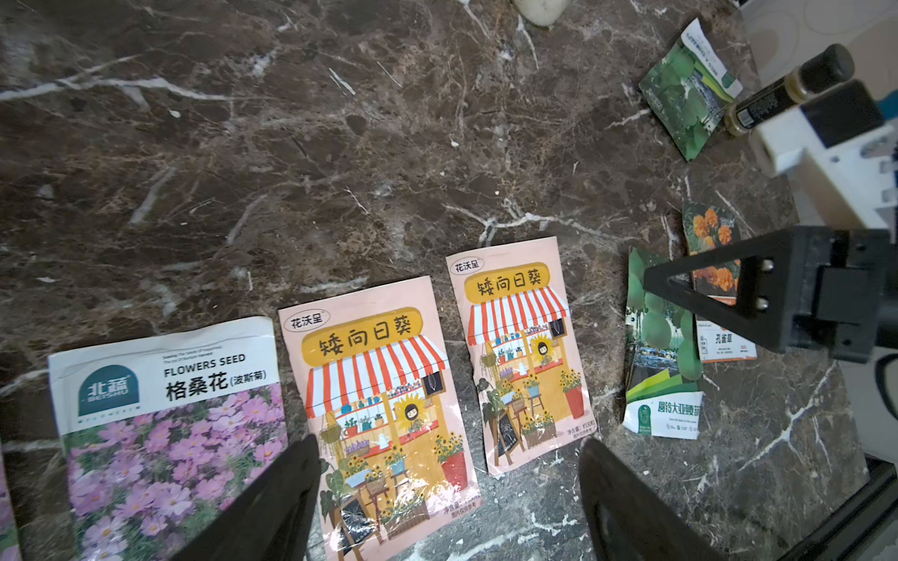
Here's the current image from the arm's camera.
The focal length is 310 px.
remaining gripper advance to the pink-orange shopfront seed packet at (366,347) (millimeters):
123
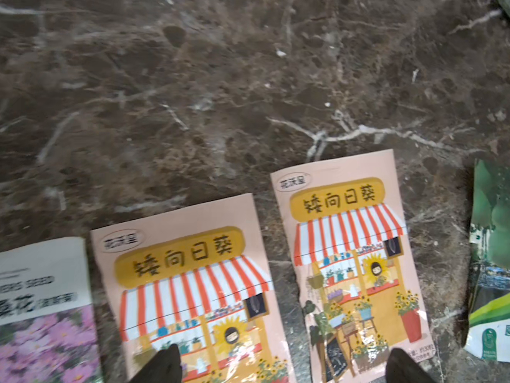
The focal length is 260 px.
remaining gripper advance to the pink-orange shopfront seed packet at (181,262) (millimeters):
89
